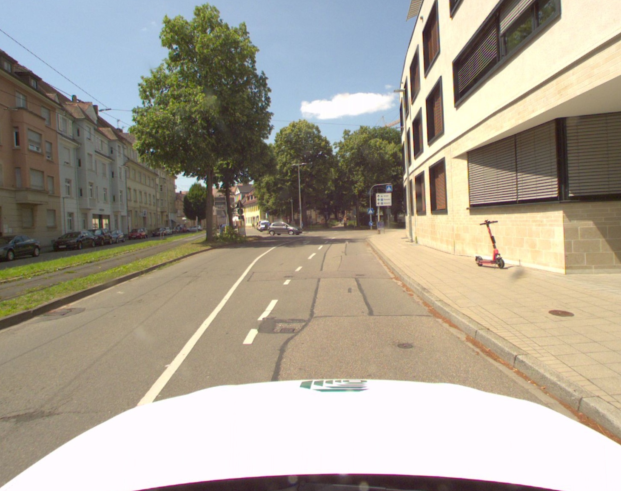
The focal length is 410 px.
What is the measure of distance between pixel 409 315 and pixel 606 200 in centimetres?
537

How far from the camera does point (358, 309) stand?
7131 millimetres

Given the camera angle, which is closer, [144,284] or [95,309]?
[95,309]

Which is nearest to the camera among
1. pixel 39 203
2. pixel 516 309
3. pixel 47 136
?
pixel 516 309

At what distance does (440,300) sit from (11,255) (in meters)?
25.4

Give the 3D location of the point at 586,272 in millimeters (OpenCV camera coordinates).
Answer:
(5806, 564, 8442)

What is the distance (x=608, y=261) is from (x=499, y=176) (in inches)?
144

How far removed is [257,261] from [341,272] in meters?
5.37

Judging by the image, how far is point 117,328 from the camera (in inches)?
261

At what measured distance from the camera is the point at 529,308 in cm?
592

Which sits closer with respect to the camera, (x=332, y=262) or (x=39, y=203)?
(x=332, y=262)

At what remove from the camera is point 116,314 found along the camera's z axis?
7.95 metres

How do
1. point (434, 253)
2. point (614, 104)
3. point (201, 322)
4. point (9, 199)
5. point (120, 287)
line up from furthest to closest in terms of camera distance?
point (9, 199), point (434, 253), point (120, 287), point (614, 104), point (201, 322)

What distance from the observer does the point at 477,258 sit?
11084 millimetres

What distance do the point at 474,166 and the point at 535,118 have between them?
13.1 feet

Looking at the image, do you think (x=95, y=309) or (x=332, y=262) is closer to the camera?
(x=95, y=309)

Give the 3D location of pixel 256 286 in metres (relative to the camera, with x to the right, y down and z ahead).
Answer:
(-1.30, 0.97, 10.18)

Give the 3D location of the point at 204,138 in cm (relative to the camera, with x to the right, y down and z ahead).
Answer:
(-722, -730, 2835)

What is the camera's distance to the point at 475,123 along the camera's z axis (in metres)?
11.6

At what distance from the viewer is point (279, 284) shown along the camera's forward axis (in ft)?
33.6

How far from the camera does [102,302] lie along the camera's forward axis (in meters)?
9.25

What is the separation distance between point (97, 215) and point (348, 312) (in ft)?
172

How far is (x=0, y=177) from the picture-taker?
31.3 meters
